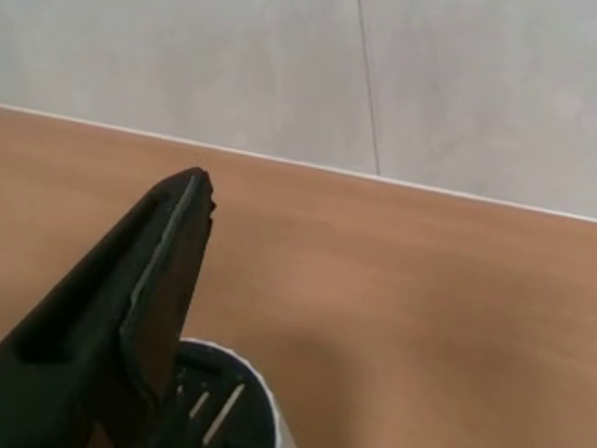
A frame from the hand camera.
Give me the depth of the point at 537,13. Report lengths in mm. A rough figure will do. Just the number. 484
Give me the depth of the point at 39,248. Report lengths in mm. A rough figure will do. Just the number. 796
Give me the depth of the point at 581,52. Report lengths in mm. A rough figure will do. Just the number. 484
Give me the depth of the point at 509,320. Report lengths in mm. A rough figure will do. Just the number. 554
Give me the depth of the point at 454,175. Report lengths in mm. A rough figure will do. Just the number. 651
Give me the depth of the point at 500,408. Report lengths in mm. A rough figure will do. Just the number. 488
